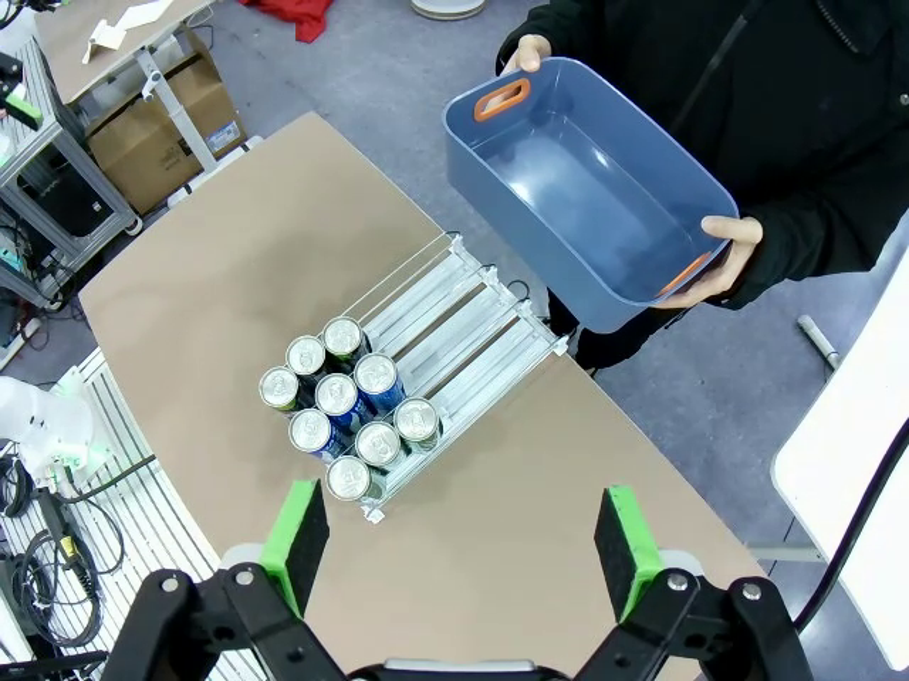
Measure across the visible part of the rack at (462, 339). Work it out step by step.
Actual size: about 26.1 cm
Edges: (352, 305), (467, 429)
Size in the image = sqrt((467 - 352)^2 + (429 - 305)^2) = 169 px
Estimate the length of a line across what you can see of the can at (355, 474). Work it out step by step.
Actual size: about 4.9 cm
Edges: (355, 457), (355, 500)
Size in the image = 500 - 457 = 43 px
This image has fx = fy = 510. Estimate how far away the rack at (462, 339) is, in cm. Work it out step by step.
Depth = focal length * actual size / size in the image = 510 * 26.1 / 169 = 78.8 cm
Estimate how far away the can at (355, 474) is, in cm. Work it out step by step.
Depth = focal length * actual size / size in the image = 510 * 4.9 / 43 = 58.1 cm
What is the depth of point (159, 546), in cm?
78.9
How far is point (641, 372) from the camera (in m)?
1.725
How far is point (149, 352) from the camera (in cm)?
76.5
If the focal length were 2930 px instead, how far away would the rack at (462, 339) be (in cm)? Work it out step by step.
Depth = focal length * actual size / size in the image = 2930 * 26.1 / 169 = 452.5 cm
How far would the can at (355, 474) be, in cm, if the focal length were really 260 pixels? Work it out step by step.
Depth = focal length * actual size / size in the image = 260 * 4.9 / 43 = 29.6 cm
